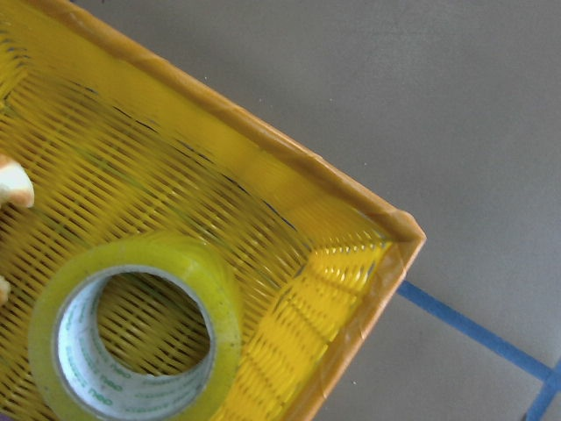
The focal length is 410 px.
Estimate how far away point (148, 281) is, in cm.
25.5
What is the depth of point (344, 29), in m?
0.265
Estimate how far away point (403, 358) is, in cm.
26.3
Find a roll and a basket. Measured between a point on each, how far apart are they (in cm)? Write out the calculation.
Roll: at (82, 381), depth ≈ 22.4 cm
Basket: at (129, 149), depth ≈ 25.4 cm
Gap in the image plane ≈ 13.4 cm
Depth gap = 25.4 - 22.4 = 3.0 cm
Distance = sqrt(gap in the image plane^2 + depth gap^2) = sqrt(13.4^2 + 3.0^2) = 13.7 cm
